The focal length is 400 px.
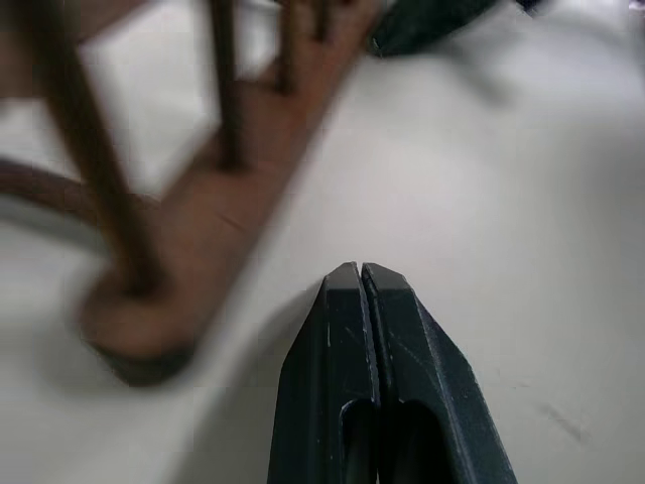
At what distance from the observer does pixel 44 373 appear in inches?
3.18

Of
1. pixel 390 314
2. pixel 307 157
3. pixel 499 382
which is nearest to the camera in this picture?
pixel 390 314

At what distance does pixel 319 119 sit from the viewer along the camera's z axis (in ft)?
0.438

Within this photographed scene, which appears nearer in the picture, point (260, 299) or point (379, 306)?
point (379, 306)

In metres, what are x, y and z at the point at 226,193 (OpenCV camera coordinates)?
(-0.024, -0.012, 0.099)

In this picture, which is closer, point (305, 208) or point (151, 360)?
point (151, 360)

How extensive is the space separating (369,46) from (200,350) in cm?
15.7

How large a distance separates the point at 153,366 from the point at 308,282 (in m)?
0.040

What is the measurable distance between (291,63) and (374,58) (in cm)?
7.3

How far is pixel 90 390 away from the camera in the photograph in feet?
0.264

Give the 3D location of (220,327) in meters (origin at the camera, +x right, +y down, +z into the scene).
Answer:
(-0.024, 0.020, 0.092)

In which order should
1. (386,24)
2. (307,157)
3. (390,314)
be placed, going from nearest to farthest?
(390,314)
(307,157)
(386,24)

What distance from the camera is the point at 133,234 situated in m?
0.066

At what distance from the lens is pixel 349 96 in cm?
15.7

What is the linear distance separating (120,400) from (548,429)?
0.094 meters

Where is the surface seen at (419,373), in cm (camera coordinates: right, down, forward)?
(1.5, 2.0, 6.1)

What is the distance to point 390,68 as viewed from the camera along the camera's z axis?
0.581ft

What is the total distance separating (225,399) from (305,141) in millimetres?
75

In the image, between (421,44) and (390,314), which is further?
(421,44)

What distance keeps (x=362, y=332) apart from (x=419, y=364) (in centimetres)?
1.1

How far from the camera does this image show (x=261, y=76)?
0.413 ft

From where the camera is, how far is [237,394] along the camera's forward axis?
85 millimetres

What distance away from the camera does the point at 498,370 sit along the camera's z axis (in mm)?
97
